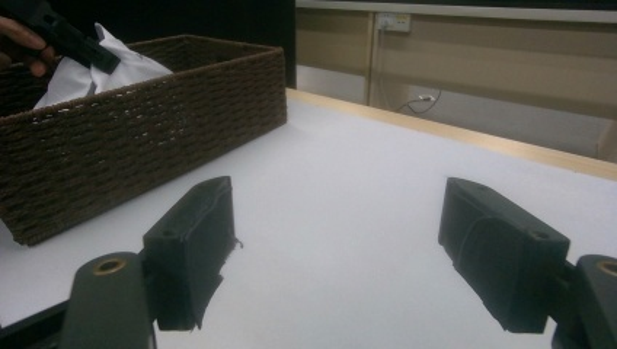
Prompt: Depth reading at the white cloth near (121, 66), in mm?
Response: 405

Prompt: What's the distance from my viewpoint to the basket near (147, 138), in mm?
Response: 360

Prompt: Looking at this photo, is point (95, 133) or point (242, 325) farther from where the picture was taken?
Response: point (95, 133)

Prompt: Guess how far point (57, 271) is from the lens. Use mm.
Response: 288

Prompt: Quick one: depth of point (248, 335), in mm?
Response: 229

Prompt: Tell me if point (361, 106) is farther away than point (416, 51). (Y/N)
Response: N

Prompt: Could you tell me how far apart the basket near (147, 138) and the white cloth near (121, 66) really are, in mm?
Response: 123

